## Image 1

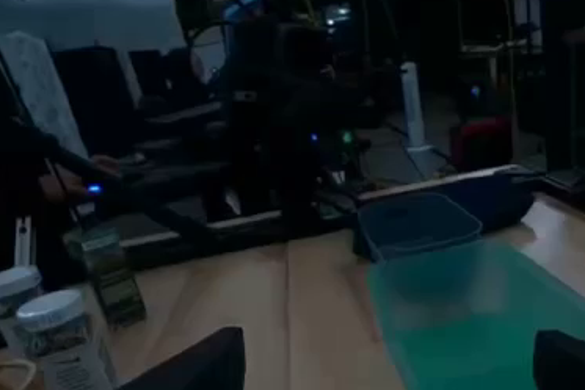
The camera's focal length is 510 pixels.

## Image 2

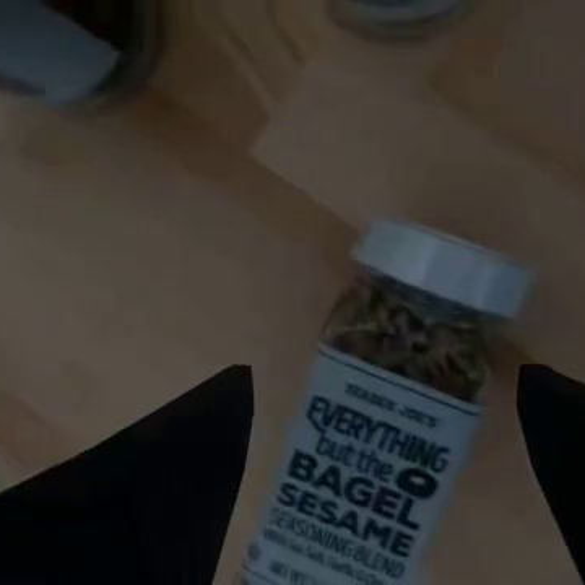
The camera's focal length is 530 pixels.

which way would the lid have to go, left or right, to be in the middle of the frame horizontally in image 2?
left
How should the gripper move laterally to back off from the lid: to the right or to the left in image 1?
right
